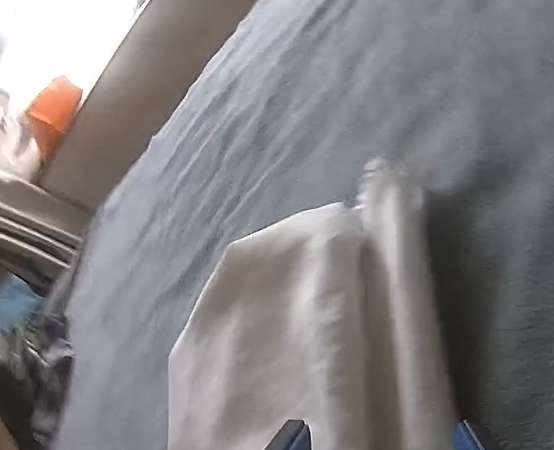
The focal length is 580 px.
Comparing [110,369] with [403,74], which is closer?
[403,74]

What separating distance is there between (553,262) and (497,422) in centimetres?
5.7

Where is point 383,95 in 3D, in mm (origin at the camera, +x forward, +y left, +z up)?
(345, -63, 79)

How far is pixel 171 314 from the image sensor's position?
0.48m

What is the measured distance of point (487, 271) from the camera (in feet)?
0.67

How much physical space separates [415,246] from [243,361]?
9.7 cm

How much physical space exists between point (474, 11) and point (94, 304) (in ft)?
2.11

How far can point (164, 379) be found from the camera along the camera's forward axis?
1.429ft

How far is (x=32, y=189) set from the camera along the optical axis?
1.84 meters

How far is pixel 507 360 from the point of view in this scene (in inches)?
6.96

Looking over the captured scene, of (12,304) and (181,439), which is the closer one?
(181,439)

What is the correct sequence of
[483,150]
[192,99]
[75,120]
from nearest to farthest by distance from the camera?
[483,150] → [192,99] → [75,120]

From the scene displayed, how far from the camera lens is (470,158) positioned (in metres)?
0.24

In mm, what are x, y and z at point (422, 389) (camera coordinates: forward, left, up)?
(186, -48, -55)

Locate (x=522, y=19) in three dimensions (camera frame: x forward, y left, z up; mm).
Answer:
(263, -118, 107)

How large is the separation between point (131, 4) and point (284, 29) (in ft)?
5.87

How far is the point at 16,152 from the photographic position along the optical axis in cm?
197.4

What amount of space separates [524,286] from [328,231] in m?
0.09

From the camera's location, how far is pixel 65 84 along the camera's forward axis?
1834mm

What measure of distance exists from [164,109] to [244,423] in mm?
1538

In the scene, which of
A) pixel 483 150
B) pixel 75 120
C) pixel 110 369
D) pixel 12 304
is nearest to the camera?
pixel 483 150

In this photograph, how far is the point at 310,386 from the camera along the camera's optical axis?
8.65 inches
